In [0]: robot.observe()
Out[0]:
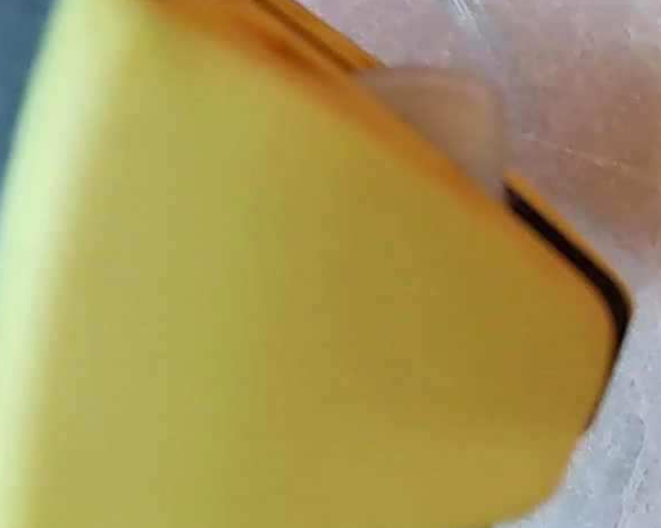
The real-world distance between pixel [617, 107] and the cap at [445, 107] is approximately 285 millimeters.
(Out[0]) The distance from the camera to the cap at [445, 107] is 56 millimeters.
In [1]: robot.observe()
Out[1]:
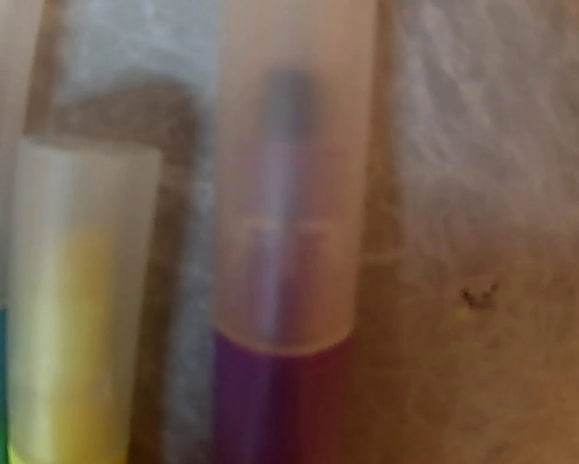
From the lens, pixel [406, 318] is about 72 millimeters away.
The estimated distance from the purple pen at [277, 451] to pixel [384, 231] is 27 millimeters.
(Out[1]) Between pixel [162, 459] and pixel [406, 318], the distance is 36 millimeters.
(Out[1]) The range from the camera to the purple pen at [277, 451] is 64 millimeters.
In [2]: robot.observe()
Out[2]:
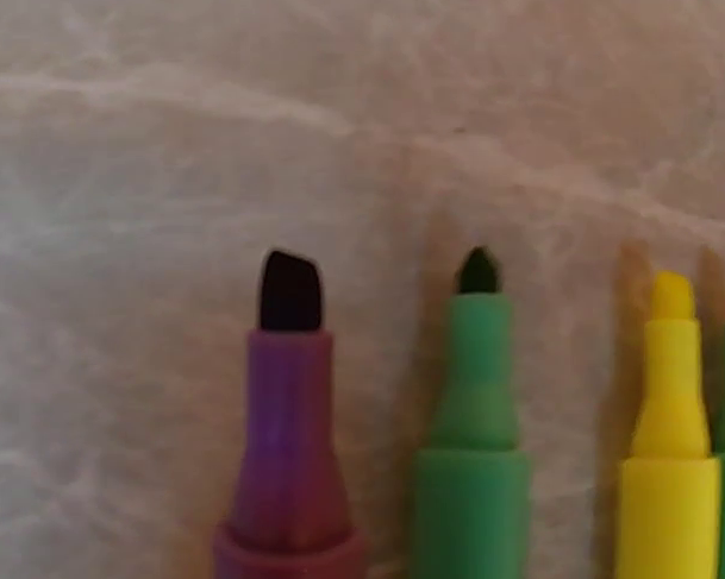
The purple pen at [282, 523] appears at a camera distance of 67 millimeters.
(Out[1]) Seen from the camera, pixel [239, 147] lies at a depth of 62 millimeters.
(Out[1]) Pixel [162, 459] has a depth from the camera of 76 millimeters.
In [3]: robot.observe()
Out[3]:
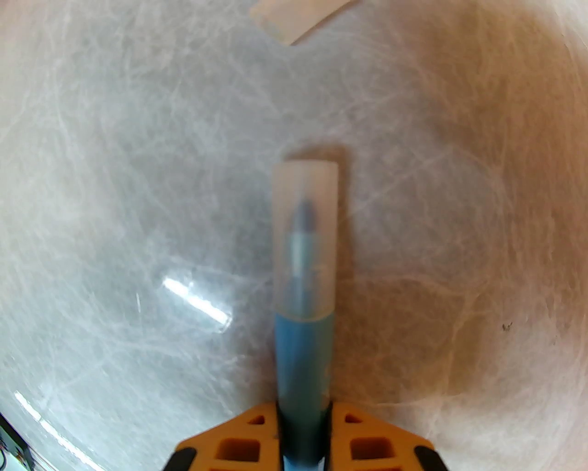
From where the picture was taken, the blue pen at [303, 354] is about 74 millimeters away.
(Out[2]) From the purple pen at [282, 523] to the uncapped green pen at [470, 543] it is 35 millimeters.
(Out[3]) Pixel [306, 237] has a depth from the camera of 70 millimeters.
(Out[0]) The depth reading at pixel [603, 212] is 282 millimeters.
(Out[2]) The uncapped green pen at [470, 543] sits 93 millimeters from the camera.
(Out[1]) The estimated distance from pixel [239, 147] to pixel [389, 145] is 17 millimeters.
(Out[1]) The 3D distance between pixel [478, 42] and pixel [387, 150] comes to 17 millimeters.
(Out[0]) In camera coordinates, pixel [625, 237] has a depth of 271 millimeters.
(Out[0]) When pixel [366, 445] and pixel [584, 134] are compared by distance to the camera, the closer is pixel [366, 445].
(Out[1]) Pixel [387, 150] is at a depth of 68 millimeters.
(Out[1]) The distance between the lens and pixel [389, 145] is 68 millimeters.
